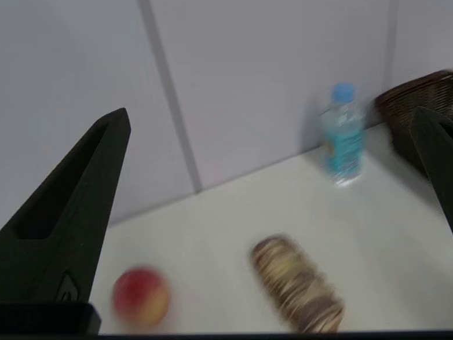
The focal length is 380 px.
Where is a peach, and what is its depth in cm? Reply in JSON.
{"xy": [142, 288], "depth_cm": 46.2}
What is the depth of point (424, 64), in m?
0.734
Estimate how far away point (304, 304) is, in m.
0.439
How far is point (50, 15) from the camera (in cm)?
44.5
